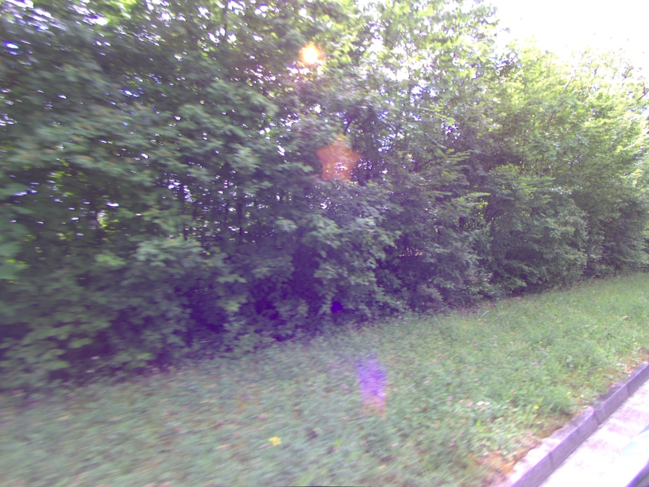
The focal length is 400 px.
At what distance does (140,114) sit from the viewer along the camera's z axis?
3389 millimetres

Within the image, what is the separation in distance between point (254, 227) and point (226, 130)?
54.8 inches

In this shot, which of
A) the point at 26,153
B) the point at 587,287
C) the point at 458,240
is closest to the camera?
the point at 26,153

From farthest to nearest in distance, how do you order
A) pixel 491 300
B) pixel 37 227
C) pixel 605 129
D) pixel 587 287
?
1. pixel 605 129
2. pixel 587 287
3. pixel 491 300
4. pixel 37 227

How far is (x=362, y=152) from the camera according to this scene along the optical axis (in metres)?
6.38

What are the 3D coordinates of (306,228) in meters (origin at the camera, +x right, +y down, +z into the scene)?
(-0.21, -0.16, 4.63)

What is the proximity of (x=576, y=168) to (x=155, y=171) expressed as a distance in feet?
37.5

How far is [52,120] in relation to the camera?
9.65 ft

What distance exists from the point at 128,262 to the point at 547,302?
22.1 feet

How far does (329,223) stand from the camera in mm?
4715

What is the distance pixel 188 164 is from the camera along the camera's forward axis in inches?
159

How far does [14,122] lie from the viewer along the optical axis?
2.84 metres

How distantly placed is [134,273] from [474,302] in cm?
663

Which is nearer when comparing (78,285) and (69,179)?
(69,179)

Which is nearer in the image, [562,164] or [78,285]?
[78,285]

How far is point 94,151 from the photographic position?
305 cm

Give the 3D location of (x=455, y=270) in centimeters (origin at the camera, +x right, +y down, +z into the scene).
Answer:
(229, 45, 702)

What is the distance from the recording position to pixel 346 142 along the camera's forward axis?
4.41 m

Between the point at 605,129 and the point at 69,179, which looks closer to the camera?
the point at 69,179

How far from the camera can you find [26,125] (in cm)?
288

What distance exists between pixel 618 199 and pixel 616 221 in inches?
41.4

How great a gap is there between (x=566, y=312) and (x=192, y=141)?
6.49 m

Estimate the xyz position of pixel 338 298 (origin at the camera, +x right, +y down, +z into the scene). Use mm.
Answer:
(229, 900, 6806)
